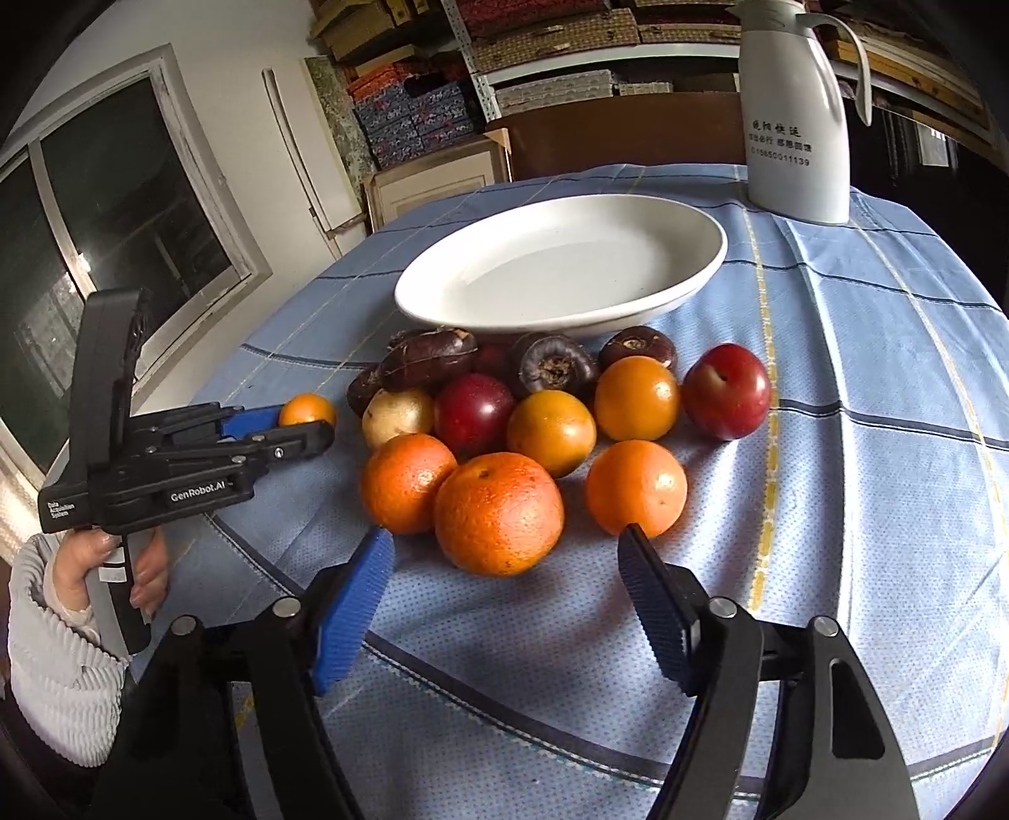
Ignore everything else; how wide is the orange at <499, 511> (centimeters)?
4.4 centimeters
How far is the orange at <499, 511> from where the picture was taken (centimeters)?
12.0 centimeters
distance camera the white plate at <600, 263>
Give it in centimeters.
28.9 centimeters
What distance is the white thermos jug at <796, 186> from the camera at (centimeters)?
26.9 centimeters
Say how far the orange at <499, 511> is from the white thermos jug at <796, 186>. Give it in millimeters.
453 millimeters
